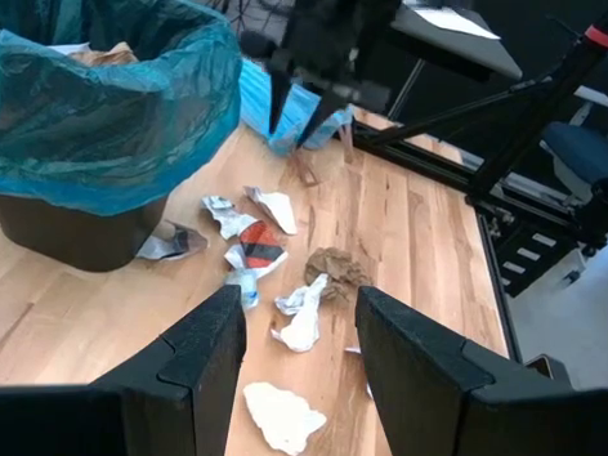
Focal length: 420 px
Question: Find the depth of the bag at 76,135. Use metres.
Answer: About 0.281m

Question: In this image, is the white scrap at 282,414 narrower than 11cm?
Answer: Yes

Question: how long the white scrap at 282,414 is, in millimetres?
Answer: About 72mm

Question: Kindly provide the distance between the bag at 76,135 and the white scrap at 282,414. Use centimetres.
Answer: About 29.0cm

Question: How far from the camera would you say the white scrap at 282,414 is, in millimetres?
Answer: About 382mm

